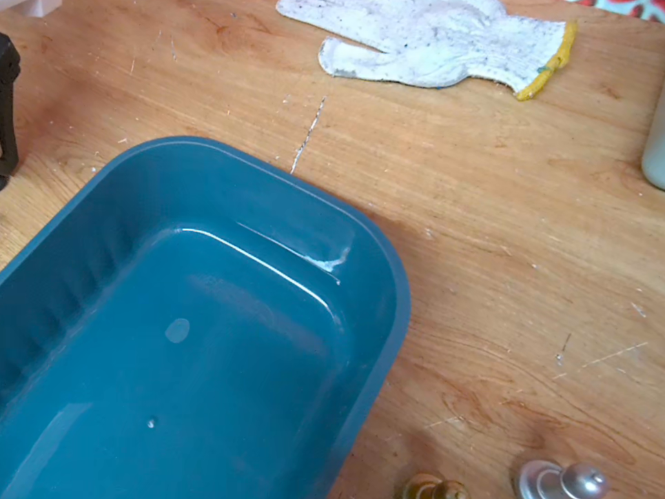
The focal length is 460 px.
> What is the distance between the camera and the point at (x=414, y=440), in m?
0.249 m.
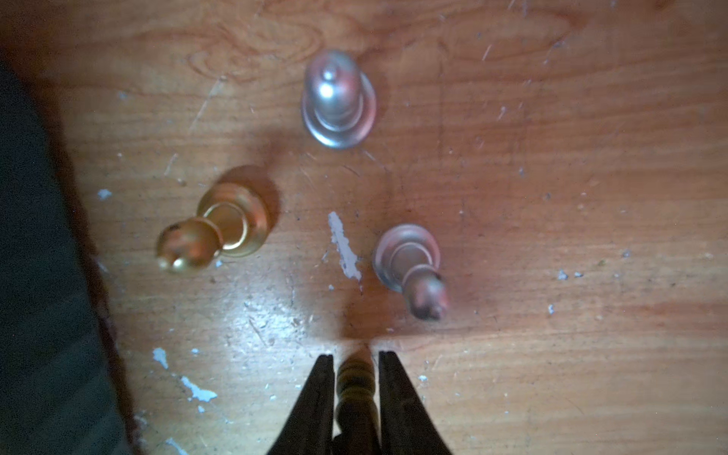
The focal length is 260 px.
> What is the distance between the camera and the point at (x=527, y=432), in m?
0.124 m.
